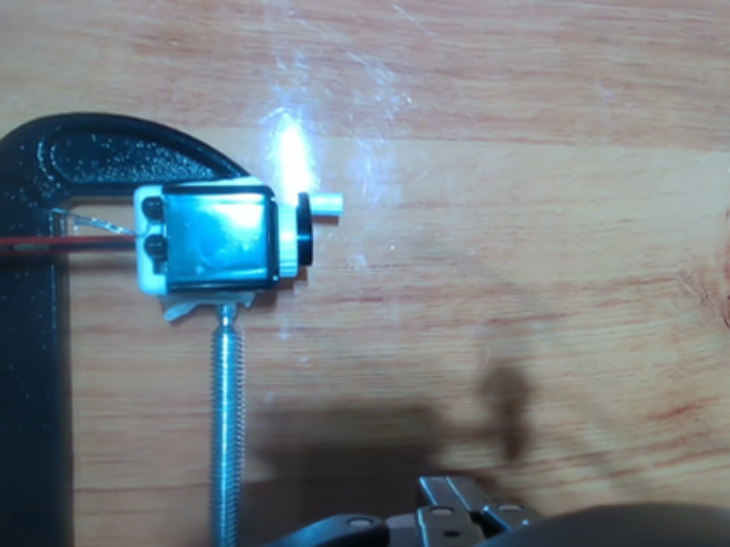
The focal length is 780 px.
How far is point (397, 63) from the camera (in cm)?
40.2
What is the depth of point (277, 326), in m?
0.407
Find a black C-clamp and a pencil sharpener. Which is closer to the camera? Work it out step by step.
Black C-clamp: pixel (78, 156), depth ≈ 38.6 cm
Pencil sharpener: pixel (224, 239), depth ≈ 32.5 cm
Compare the depths: 32.5 < 38.6
Closer: pencil sharpener
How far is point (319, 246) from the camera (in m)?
0.406
